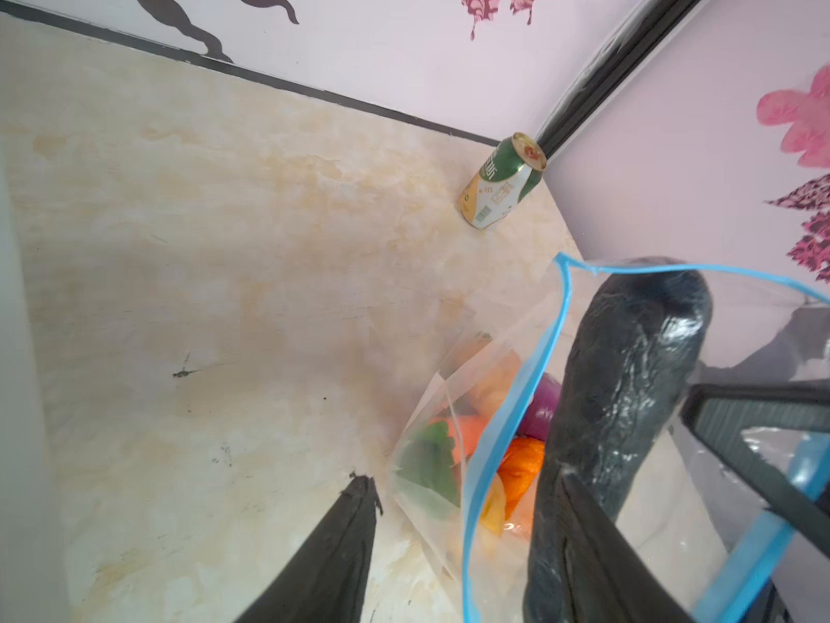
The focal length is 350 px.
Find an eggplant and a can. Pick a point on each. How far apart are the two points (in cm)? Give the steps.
Eggplant: pixel (644, 323), depth ~ 11.5 cm
Can: pixel (509, 174), depth ~ 41.0 cm
Offset across the image ~ 14.3 cm
Depth offset = 41.0 - 11.5 = 29.5 cm
Distance = sqrt(offset across the image**2 + depth offset**2) = sqrt(14.3**2 + 29.5**2) = 32.8 cm
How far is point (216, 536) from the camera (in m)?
0.209
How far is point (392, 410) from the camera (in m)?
0.305
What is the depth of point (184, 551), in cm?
20.0
